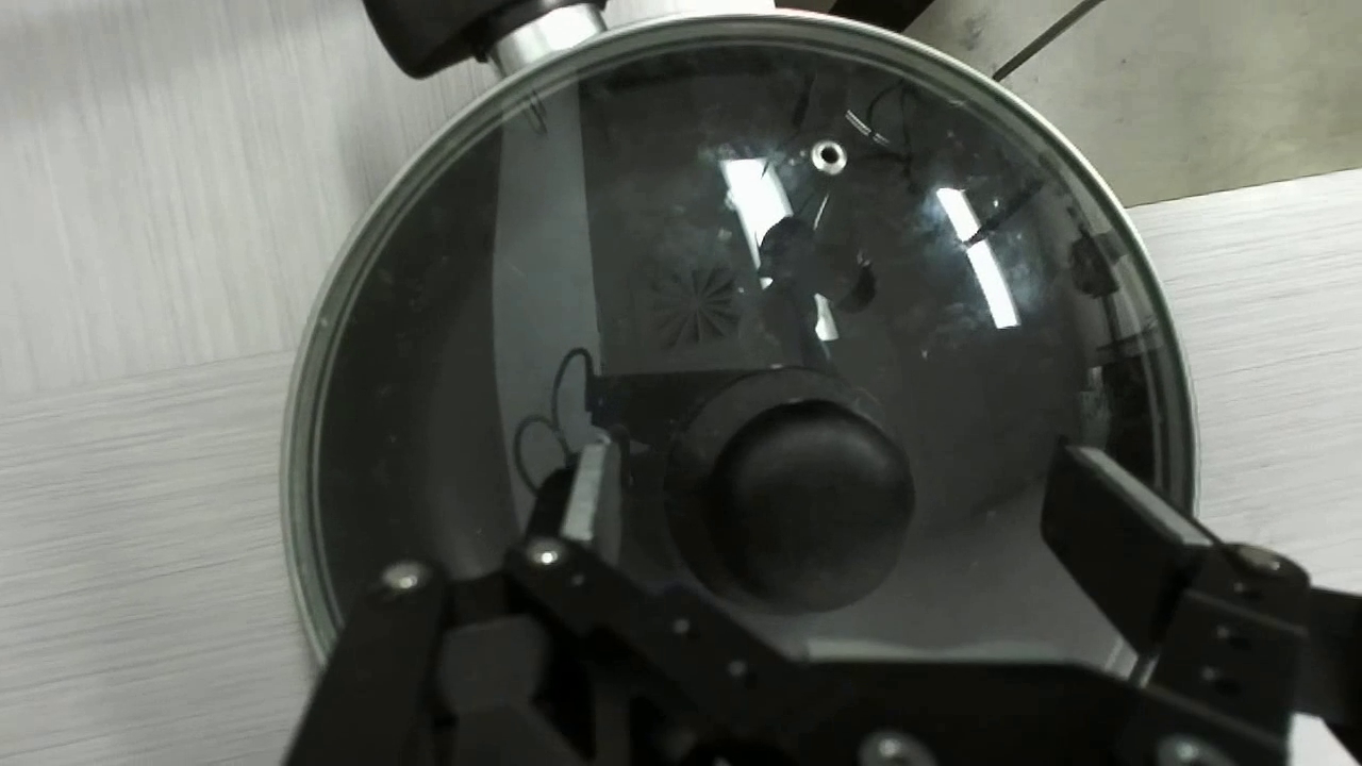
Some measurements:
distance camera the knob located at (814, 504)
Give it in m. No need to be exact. 0.17 m
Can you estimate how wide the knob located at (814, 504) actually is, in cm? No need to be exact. 4 cm
